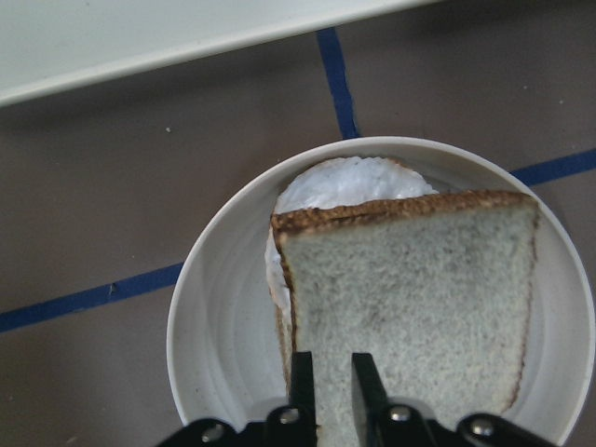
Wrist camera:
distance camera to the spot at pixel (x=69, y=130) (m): 0.213
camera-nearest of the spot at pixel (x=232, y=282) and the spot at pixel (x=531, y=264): spot at pixel (x=531, y=264)
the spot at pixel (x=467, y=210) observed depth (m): 0.166
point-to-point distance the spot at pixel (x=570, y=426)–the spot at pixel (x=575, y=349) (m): 0.037
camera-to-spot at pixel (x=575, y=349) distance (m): 0.203
